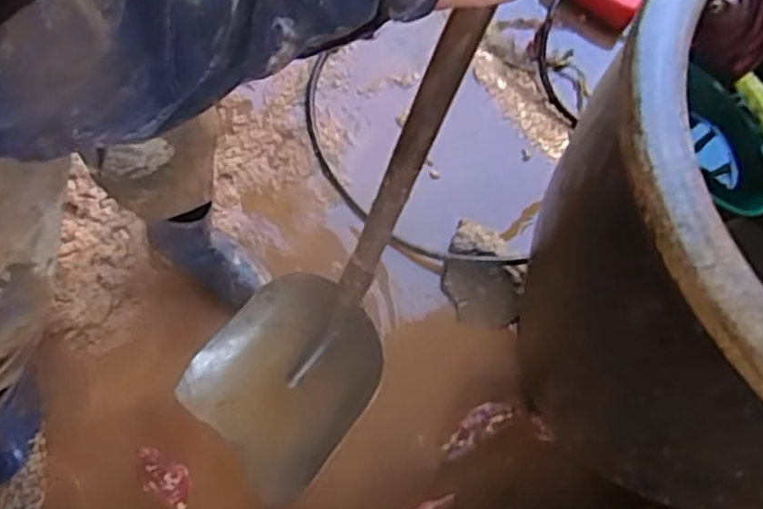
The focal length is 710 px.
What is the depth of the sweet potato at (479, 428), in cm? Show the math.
Opposite edges: (442, 459), (512, 404)
Real size ~ 15.3 cm
Size in pixels = sqrt((512 - 442)**2 + (459 - 404)**2) = 89 px
Depth = focal length * real size / size in pixels = 710 * 15.3 / 89 = 122.1 cm
